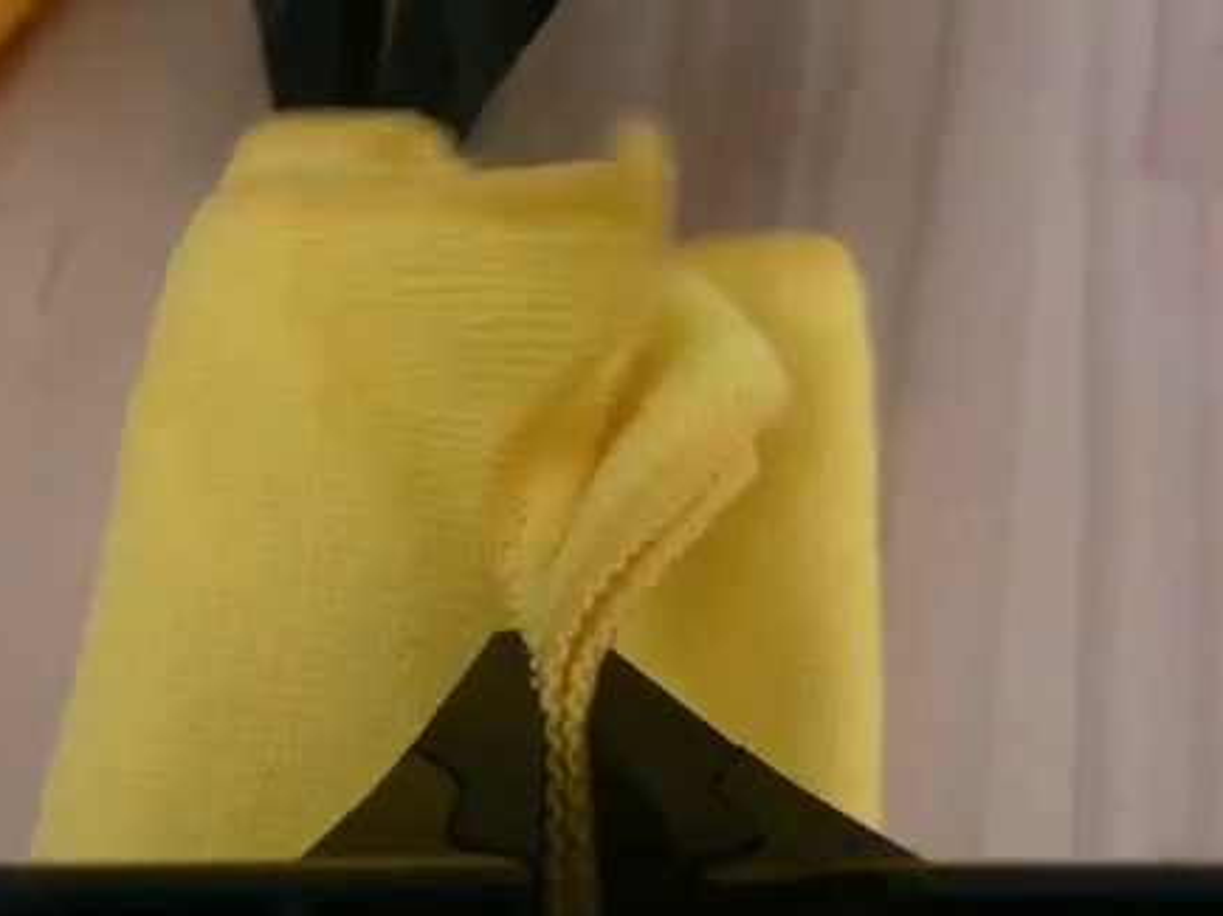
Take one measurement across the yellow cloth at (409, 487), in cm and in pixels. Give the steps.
Physical size ~ 9.9 cm
Opposite edges: (119, 487), (872, 487)
Size in pixels = 872 - 119 = 753 px
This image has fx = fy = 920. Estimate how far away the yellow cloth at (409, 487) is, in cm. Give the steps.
Depth = focal length * physical size / size in pixels = 920 * 9.9 / 753 = 12.1 cm
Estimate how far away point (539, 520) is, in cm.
11.2
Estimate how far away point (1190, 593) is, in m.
0.147
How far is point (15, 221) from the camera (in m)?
0.152
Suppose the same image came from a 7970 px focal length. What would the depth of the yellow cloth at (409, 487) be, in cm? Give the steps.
Depth = focal length * physical size / size in pixels = 7970 * 9.9 / 753 = 104.8 cm
